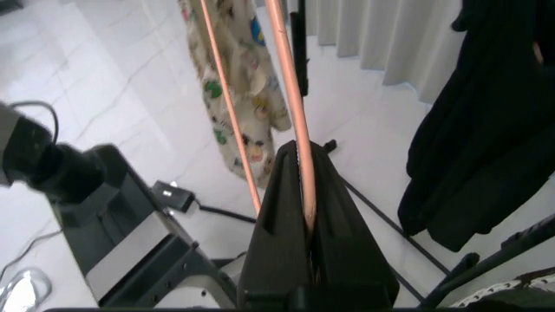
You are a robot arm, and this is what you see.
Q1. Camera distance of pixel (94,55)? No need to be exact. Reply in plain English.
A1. Depth: 214 cm.

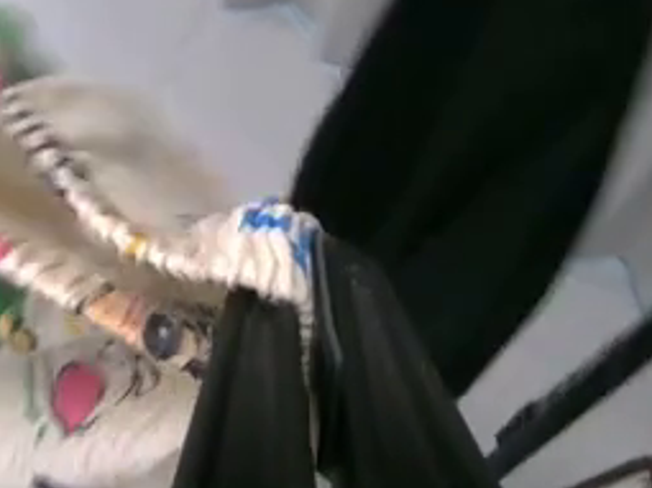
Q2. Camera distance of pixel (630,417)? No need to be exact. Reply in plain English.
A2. Depth: 138 cm.

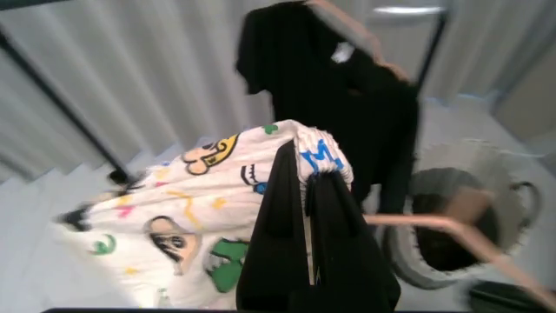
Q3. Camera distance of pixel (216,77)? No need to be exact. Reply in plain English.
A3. Depth: 135 cm.

